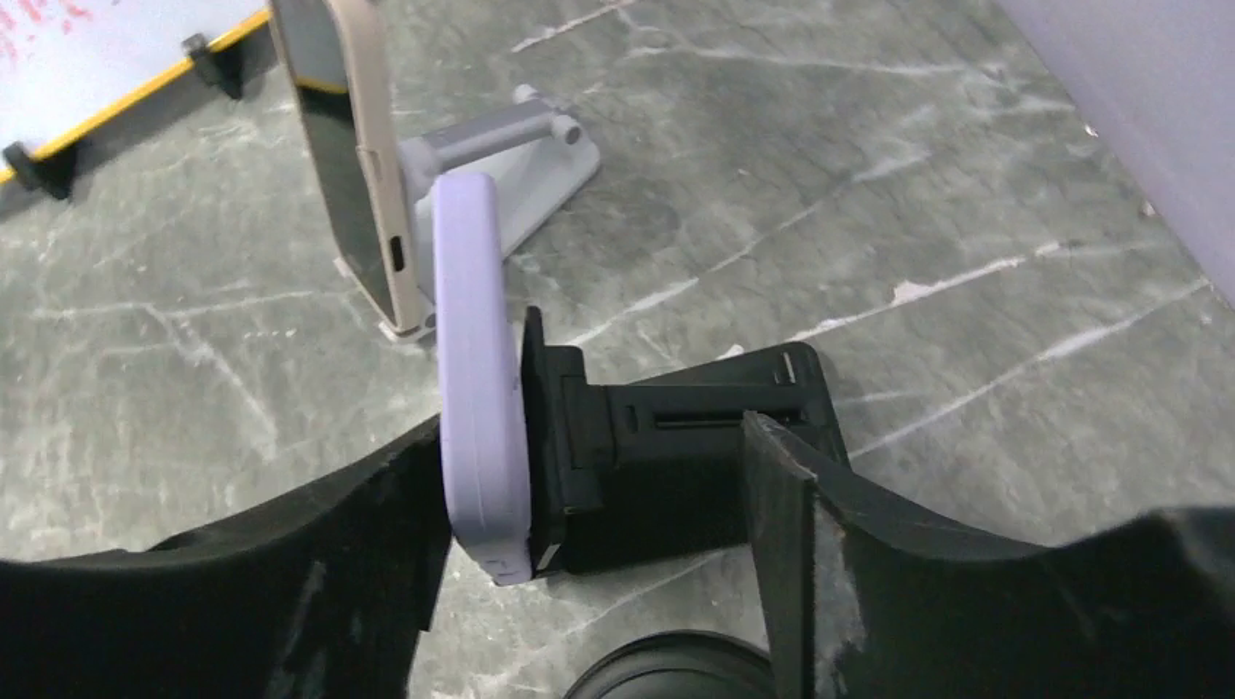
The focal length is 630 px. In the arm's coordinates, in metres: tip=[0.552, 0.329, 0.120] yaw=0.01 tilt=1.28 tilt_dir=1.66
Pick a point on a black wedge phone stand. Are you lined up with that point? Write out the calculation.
Black wedge phone stand: pixel (685, 437)
Where the gripper would land if it went straight down: (604, 426)
Error right in the image: about 0.010 m
Error up in the image: about 0.008 m
Image right, in the arm's axes = (cos(yaw), sin(yaw)) = (cos(0.01), sin(0.01)) = (1.000, 0.010)
Image up, in the arm's axes = (-sin(yaw), cos(yaw)) = (-0.010, 1.000)
Move = error right * image right + error up * image up = 0.010 * (1.000, 0.010) + 0.008 * (-0.010, 1.000) = (0.010, 0.008) m
Target = tip + move = (0.552, 0.329) + (0.010, 0.008) = (0.562, 0.337) m
Length of the move = sqrt(0.010^2 + 0.008^2) = 0.013 m
Lined up (within 0.02 m)? 0.013 < 0.02, so yes
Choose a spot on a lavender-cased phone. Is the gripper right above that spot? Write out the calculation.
Lavender-cased phone: pixel (481, 364)
Where the gripper would land if it went straight down: (604, 426)
Error right in the image: about -0.005 m
Error up in the image: about -0.002 m
Image right, in the arm's axes = (cos(yaw), sin(yaw)) = (cos(0.01), sin(0.01)) = (1.000, 0.010)
Image up, in the arm's axes = (-sin(yaw), cos(yaw)) = (-0.010, 1.000)
Move = error right * image right + error up * image up = -0.005 * (1.000, 0.010) + (-0.002) * (-0.010, 1.000) = (-0.005, -0.002) m
Target = tip + move = (0.552, 0.329) + (-0.005, -0.002) = (0.547, 0.327) m
Length of the move = sqrt((-0.005)^2 + (-0.002)^2) = 0.005 m
Lined up (within 0.02 m)? 0.005 < 0.02, so yes
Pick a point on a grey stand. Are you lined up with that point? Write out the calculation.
Grey stand: pixel (510, 160)
Where the gripper would land if it went straight down: (604, 426)
Error right in the image: about -0.078 m
Error up in the image: about 0.162 m
Image right, in the arm's axes = (cos(yaw), sin(yaw)) = (cos(0.01), sin(0.01)) = (1.000, 0.010)
Image up, in the arm's axes = (-sin(yaw), cos(yaw)) = (-0.010, 1.000)
Move = error right * image right + error up * image up = -0.078 * (1.000, 0.010) + 0.162 * (-0.010, 1.000) = (-0.080, 0.161) m
Target = tip + move = (0.552, 0.329) + (-0.080, 0.161) = (0.472, 0.490) m
Length of the move = sqrt((-0.080)^2 + 0.161^2) = 0.180 m
Lined up (within 0.02 m)? 0.180 >= 0.02, so no
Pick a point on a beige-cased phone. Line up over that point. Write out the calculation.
Beige-cased phone: pixel (350, 160)
Where the gripper would land if it went straight down: (604, 426)
Error right in the image: about -0.106 m
Error up in the image: about 0.114 m
Image right, in the arm's axes = (cos(yaw), sin(yaw)) = (cos(0.01), sin(0.01)) = (1.000, 0.010)
Image up, in the arm's axes = (-sin(yaw), cos(yaw)) = (-0.010, 1.000)
Move = error right * image right + error up * image up = -0.106 * (1.000, 0.010) + 0.114 * (-0.010, 1.000) = (-0.107, 0.113) m
Target = tip + move = (0.552, 0.329) + (-0.107, 0.113) = (0.445, 0.442) m
Length of the move = sqrt((-0.107)^2 + 0.113^2) = 0.156 m
Already lined up (within 0.02 m)? 0.156 >= 0.02, so no
